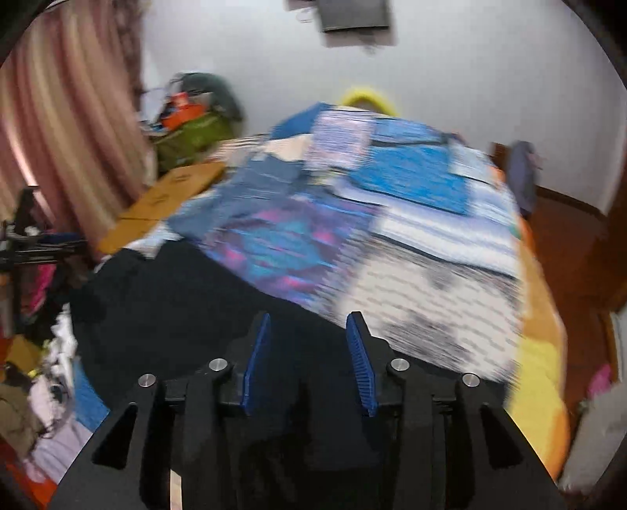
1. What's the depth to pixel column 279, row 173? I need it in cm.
approximately 57.6 centimeters
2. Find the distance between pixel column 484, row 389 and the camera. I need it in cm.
approximately 5.6 centimeters
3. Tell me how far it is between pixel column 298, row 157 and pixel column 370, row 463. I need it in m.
approximately 0.676 meters
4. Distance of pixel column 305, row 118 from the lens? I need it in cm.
approximately 71.2 centimeters
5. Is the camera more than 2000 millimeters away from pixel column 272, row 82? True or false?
false
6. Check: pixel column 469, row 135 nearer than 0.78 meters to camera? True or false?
false
